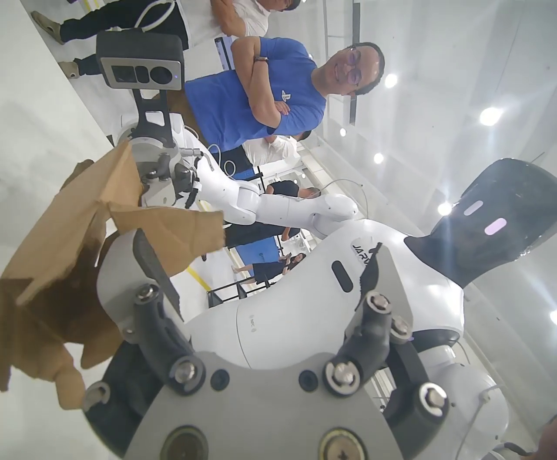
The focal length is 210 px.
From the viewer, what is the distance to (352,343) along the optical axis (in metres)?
0.069

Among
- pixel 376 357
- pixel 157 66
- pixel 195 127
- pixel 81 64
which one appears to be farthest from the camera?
pixel 81 64

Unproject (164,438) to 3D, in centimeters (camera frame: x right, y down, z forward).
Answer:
(-2.4, 4.8, 4.6)

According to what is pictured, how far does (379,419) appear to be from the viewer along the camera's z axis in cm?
4.8

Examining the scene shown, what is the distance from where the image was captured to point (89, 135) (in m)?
0.475

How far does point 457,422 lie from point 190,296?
210.1 cm

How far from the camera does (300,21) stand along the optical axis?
13.406 feet

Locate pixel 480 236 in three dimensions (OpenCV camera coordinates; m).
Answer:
(0.405, 0.005, 0.369)

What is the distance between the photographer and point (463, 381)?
285mm

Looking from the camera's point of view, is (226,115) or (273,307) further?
(226,115)

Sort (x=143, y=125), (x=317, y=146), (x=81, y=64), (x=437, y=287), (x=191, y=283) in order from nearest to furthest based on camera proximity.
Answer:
(x=143, y=125) → (x=437, y=287) → (x=81, y=64) → (x=191, y=283) → (x=317, y=146)

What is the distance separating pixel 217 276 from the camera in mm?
3091

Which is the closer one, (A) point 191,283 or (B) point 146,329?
(B) point 146,329

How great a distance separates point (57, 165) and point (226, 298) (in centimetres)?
266.1

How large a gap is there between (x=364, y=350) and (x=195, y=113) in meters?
1.013

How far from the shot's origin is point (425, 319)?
0.329 metres

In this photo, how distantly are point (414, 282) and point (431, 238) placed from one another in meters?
0.157

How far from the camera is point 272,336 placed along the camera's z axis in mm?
430

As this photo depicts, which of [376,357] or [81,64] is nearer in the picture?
[376,357]

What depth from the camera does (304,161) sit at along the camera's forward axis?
5.688 meters

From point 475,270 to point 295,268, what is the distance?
1.218ft

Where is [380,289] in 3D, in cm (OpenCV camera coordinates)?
(4.9, 2.4, 8.8)

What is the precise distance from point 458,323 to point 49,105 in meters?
0.865
